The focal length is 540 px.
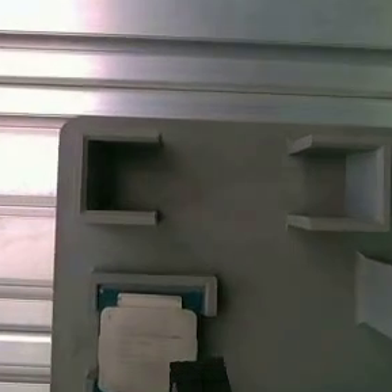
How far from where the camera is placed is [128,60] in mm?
259

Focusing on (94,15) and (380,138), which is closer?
(380,138)

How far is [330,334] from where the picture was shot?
0.849 feet

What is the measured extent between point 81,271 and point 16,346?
5.0 cm

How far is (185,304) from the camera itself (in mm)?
243

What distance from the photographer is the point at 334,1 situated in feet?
0.863

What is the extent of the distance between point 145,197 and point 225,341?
77 mm

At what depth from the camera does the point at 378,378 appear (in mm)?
261

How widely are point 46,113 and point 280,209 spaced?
121mm

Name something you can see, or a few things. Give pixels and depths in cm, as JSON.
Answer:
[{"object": "cpu", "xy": [140, 350], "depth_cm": 23.8}]

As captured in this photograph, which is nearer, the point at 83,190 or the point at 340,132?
the point at 83,190

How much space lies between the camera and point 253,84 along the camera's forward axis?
262 millimetres

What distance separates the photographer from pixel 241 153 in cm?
25.5

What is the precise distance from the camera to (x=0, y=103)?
25.5 cm

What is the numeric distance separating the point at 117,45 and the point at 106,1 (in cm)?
2.2

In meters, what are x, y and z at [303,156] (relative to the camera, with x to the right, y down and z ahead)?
(0.050, -0.019, 0.255)

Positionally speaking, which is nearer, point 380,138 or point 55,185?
point 380,138

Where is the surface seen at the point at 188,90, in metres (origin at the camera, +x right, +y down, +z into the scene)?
(-0.004, -0.052, 0.261)
